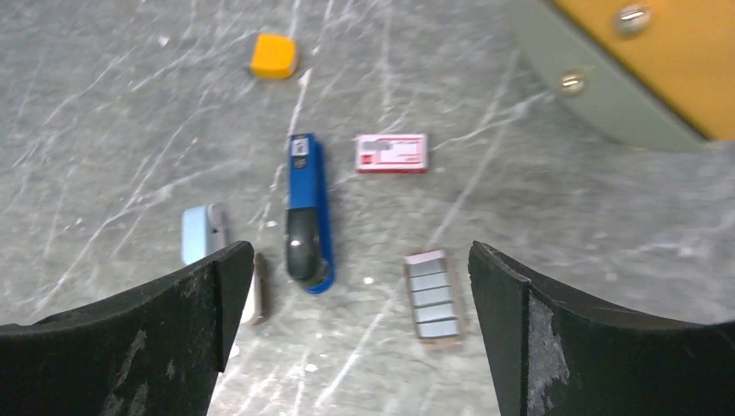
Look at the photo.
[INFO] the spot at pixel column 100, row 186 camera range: 397 mm
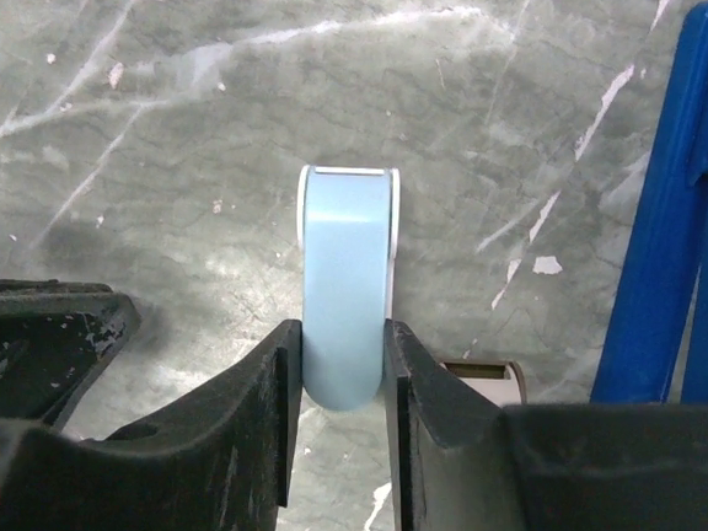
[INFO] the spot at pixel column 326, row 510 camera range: 189 mm
